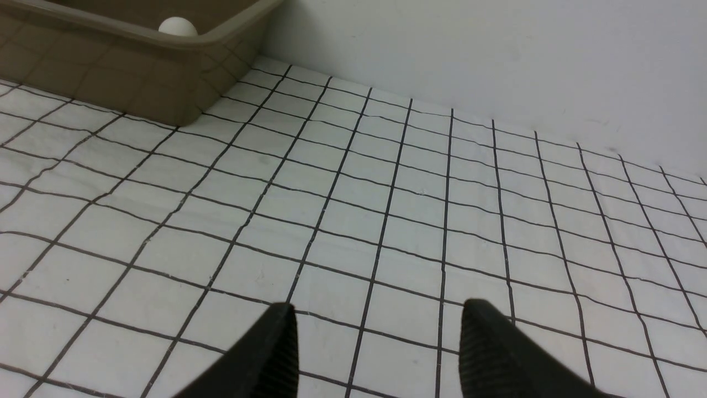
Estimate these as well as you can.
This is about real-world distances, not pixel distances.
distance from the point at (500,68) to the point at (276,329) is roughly 50.8 cm
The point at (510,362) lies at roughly 8.6 cm from the camera.
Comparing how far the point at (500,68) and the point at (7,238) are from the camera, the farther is the point at (500,68).
